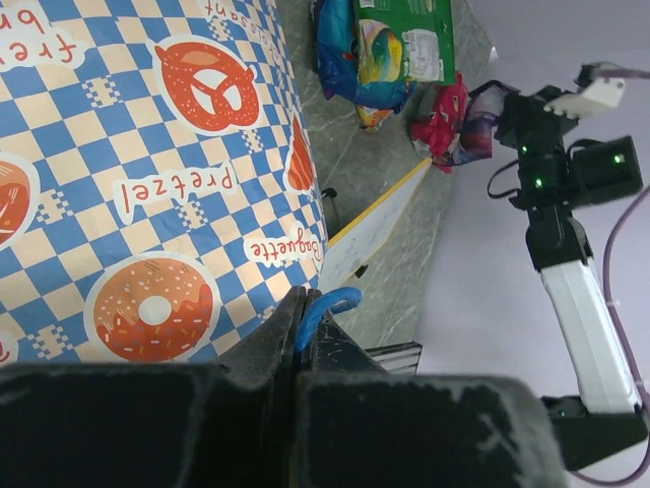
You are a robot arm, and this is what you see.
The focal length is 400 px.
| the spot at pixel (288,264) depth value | 23.5 cm |
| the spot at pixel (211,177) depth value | 21.3 cm |
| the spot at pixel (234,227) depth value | 21.8 cm |
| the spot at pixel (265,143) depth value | 22.6 cm |
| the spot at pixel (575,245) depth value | 47.2 cm |
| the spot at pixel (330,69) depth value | 46.1 cm |
